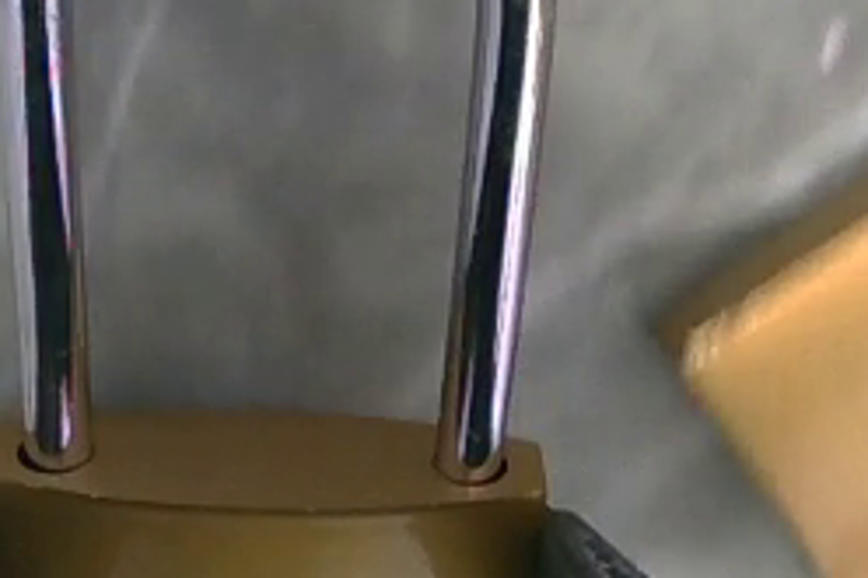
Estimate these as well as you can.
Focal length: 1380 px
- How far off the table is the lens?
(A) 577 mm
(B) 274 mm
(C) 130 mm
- C
